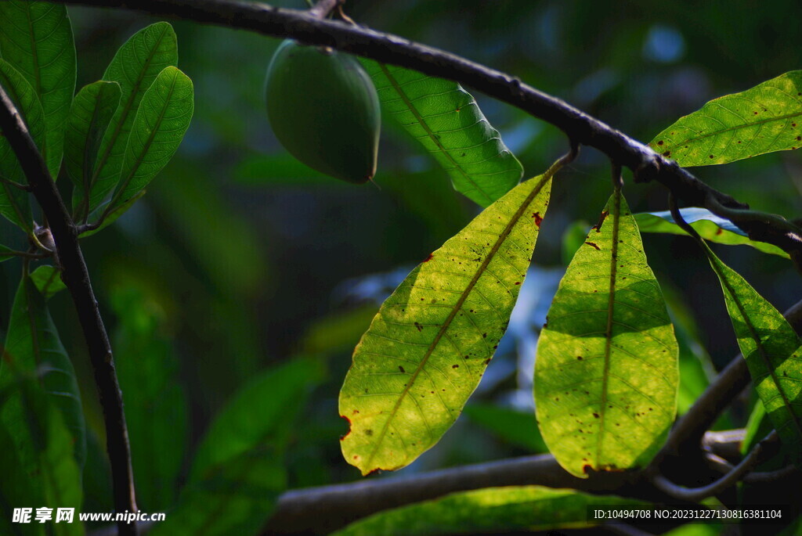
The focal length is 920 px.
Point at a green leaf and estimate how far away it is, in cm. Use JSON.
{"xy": [438, 334], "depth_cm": 40.3}
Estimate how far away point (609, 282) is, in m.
0.400
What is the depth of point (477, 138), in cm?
42.0
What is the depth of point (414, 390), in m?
0.404
